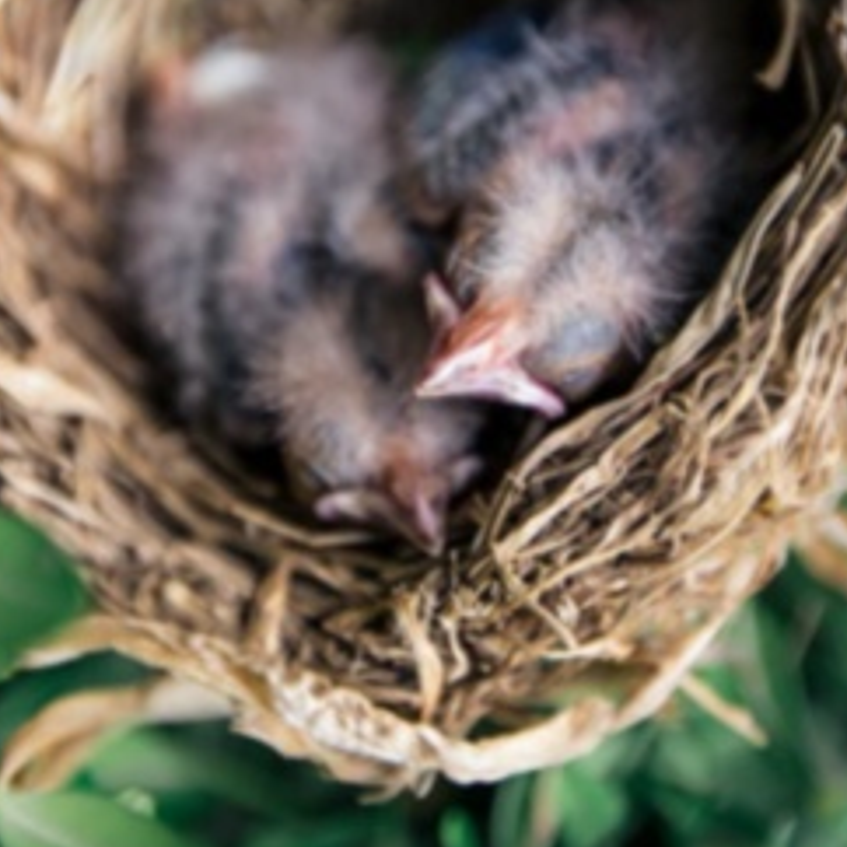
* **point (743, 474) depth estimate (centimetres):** 20.1
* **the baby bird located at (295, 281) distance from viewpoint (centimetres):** 24.6
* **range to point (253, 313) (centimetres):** 24.1
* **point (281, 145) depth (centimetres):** 24.7
